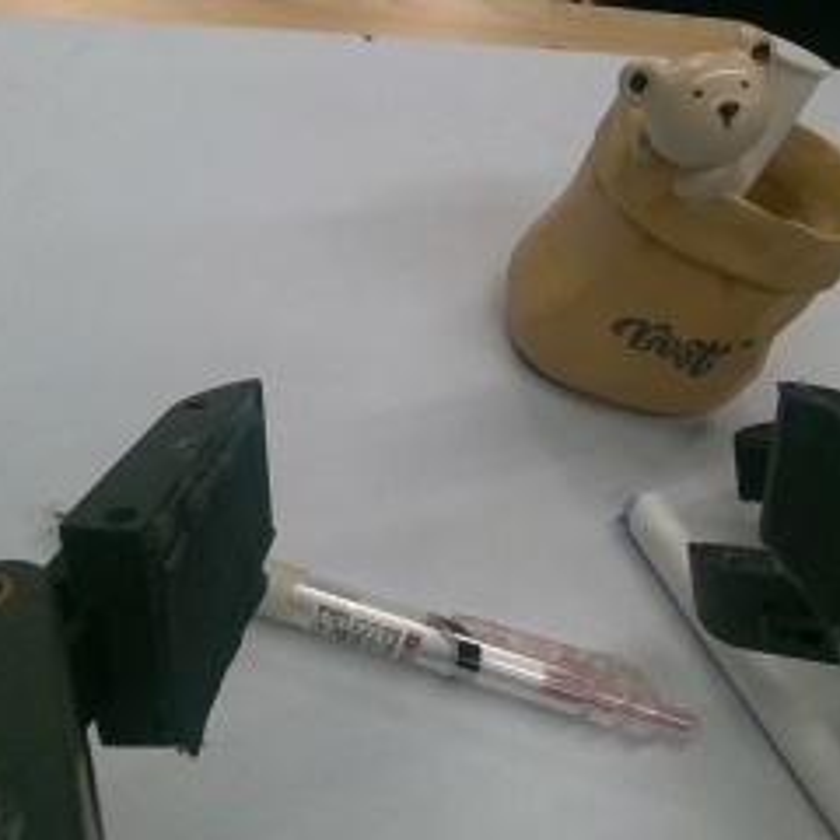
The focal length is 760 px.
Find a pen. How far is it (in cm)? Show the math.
Pixel: (582, 684)
Edges: (470, 680), (489, 620)
Span in pixels = sqrt((489 - 470)^2 + (680 - 620)^2) = 63 px
Physical span ≈ 1.4 cm
Depth = focal length * physical span / span in pixels = 760 * 1.4 / 63 = 16.9 cm
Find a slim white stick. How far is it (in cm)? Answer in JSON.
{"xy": [831, 778], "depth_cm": 17.3}
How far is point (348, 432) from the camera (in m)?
0.203
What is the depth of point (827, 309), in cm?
32.0
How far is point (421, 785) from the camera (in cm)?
15.3
